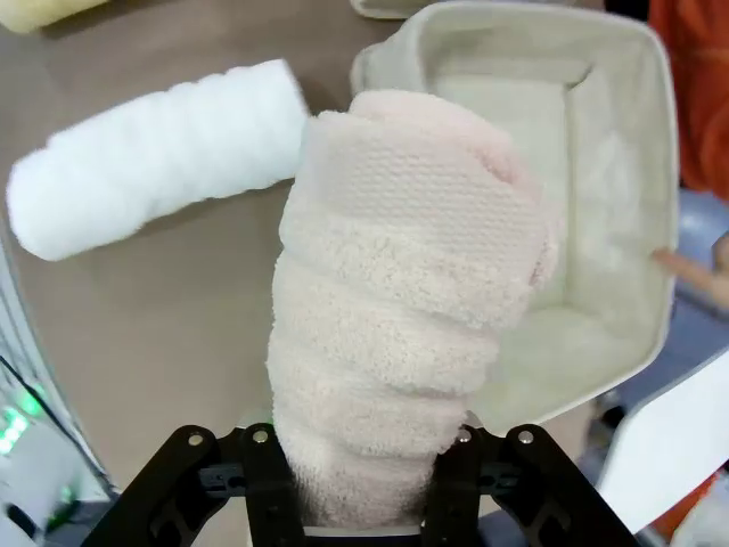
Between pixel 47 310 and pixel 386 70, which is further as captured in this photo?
pixel 47 310

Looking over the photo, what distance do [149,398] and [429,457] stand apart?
1.054ft

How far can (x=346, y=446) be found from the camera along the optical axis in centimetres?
9.2

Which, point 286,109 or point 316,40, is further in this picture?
point 316,40

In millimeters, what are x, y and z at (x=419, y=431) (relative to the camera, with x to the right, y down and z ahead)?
(12, 35, 92)

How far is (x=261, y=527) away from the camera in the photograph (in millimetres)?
76

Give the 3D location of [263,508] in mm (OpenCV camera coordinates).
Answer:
(-23, 51, 81)

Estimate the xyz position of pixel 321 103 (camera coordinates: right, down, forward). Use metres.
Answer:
(-0.034, -0.136, 0.292)

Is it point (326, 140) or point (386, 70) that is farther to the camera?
point (386, 70)

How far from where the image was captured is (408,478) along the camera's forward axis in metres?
0.095

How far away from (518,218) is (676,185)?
0.288 meters

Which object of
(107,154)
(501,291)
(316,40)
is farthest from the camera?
(316,40)

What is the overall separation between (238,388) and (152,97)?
0.249m

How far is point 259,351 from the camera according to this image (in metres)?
0.341

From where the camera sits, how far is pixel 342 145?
83mm

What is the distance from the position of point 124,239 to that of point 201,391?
14.8cm

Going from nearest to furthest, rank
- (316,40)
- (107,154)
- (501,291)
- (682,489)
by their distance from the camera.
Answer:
(501,291)
(107,154)
(316,40)
(682,489)

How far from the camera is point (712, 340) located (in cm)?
152.8

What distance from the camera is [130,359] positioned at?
1.030ft

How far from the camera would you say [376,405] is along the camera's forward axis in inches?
3.53

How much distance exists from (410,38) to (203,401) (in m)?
0.329

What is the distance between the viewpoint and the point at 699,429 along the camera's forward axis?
0.664m

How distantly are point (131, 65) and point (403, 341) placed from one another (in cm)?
30.2
